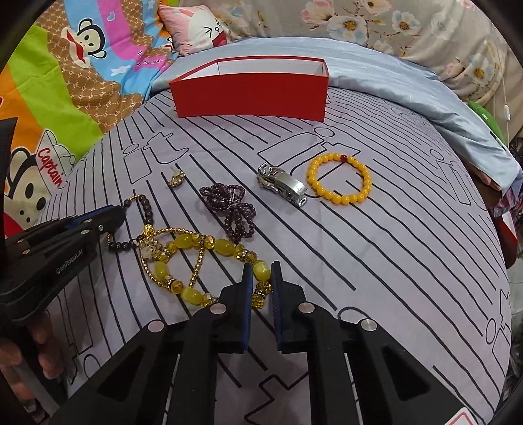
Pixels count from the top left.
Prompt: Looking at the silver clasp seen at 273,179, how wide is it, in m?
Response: approximately 0.019 metres

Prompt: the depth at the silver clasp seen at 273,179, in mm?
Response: approximately 159 millimetres

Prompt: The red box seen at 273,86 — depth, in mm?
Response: approximately 214 millimetres

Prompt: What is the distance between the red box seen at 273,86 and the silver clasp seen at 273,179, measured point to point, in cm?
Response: approximately 14.6 centimetres

